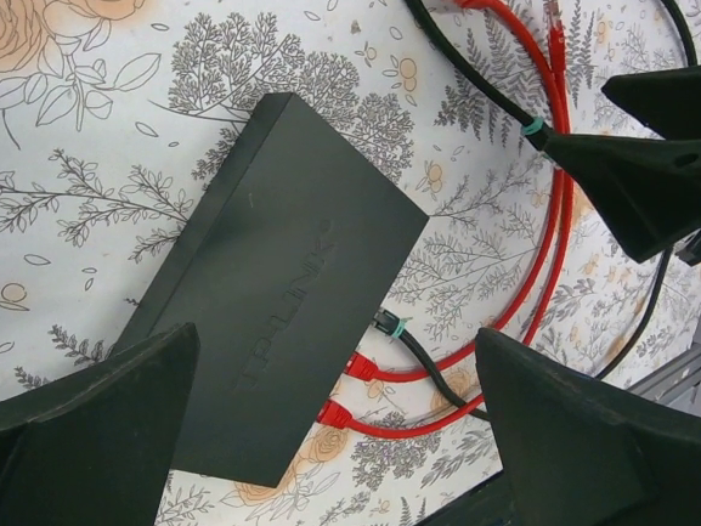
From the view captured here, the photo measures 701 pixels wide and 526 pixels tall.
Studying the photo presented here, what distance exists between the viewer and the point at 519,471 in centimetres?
11.2

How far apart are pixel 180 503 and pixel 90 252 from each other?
13.6 cm

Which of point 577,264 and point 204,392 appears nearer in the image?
point 204,392

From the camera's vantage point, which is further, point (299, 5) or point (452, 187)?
point (452, 187)

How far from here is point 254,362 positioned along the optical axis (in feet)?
0.680

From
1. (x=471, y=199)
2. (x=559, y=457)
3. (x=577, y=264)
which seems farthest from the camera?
(x=577, y=264)

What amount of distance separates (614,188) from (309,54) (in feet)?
0.546

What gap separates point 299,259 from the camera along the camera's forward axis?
20.7 cm

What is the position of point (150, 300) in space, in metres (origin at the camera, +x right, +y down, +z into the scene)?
(-0.080, 0.015, 0.187)

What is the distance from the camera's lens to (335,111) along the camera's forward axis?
228 millimetres

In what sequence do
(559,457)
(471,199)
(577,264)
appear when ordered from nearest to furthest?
(559,457) → (471,199) → (577,264)

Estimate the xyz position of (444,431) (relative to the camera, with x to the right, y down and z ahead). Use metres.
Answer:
(0.070, 0.126, 0.352)

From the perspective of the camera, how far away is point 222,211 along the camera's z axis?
0.182 metres

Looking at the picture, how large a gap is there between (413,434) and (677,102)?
0.243m

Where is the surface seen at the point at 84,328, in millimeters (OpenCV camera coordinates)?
(-106, 26, 185)

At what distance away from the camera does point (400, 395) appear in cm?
31.1

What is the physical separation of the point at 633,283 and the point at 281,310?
420mm

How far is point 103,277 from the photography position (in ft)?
0.606

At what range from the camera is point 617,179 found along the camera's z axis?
241 millimetres

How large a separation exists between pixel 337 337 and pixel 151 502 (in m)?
0.129

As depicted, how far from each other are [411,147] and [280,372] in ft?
0.453

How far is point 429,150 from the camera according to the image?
27.0 cm
